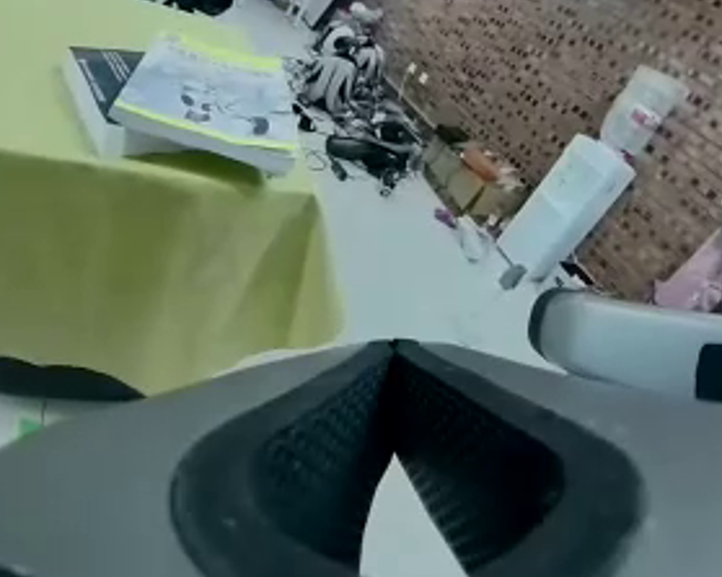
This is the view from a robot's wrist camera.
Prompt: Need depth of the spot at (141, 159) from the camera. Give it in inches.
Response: About 14.0 in from the camera.

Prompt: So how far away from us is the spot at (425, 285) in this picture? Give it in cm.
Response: Roughly 174.6 cm.

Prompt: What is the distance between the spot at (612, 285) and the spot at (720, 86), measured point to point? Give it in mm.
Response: I'd say 1261 mm.

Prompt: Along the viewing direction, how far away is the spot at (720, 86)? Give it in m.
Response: Maybe 1.377 m.

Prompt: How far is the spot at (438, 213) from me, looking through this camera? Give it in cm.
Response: I'd estimate 222.0 cm.

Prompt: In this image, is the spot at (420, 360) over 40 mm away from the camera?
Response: Yes

